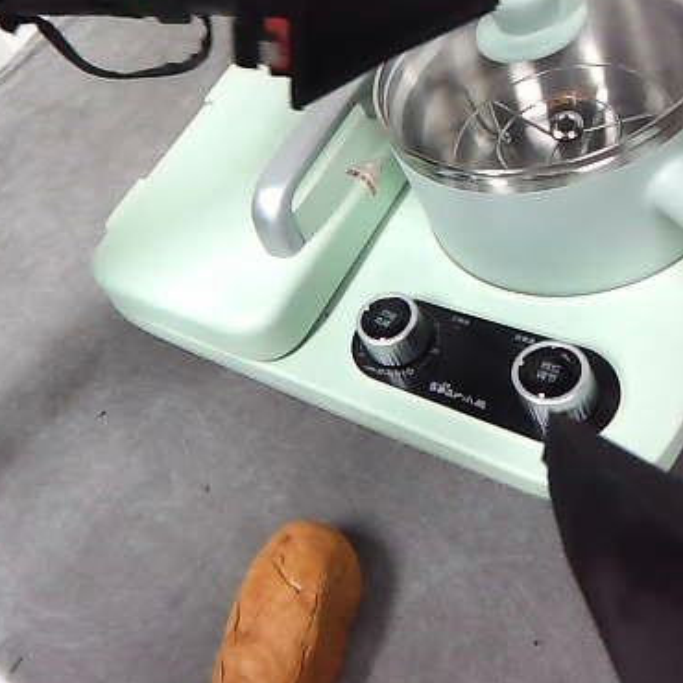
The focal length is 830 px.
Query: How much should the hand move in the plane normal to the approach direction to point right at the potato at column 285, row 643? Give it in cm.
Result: right: 1.2, down: 22.4
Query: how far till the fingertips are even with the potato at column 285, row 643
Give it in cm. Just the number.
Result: 17.5
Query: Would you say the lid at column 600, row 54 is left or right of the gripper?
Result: right
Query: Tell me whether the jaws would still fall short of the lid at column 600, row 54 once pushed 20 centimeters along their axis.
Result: Yep.
